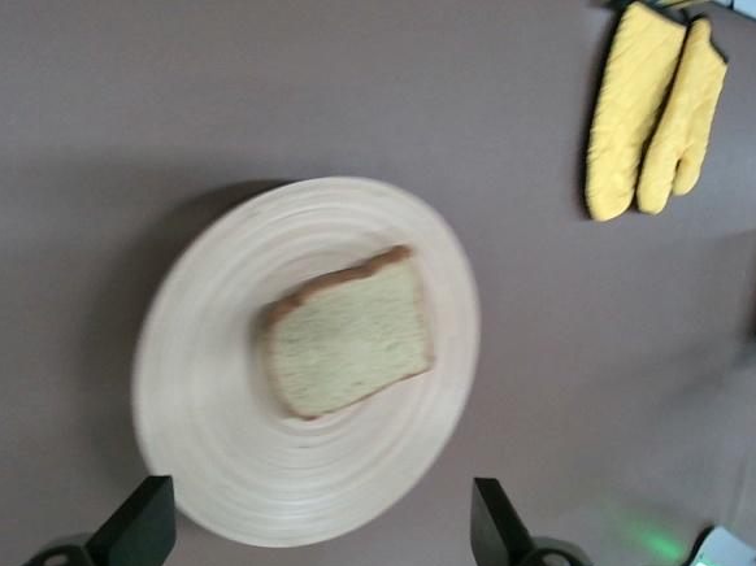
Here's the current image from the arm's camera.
Q: the depth at the plate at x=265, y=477?
A: 41.4 cm.
Q: For alignment with the plate, is a left correction of the hand required?
A: Yes.
